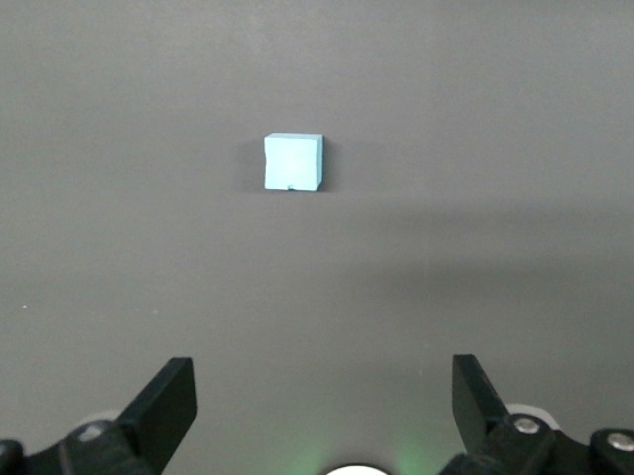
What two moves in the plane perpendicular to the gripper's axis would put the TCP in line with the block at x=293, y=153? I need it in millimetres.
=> Left by 58 mm / up by 105 mm
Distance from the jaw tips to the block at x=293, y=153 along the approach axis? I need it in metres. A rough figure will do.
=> 0.35 m
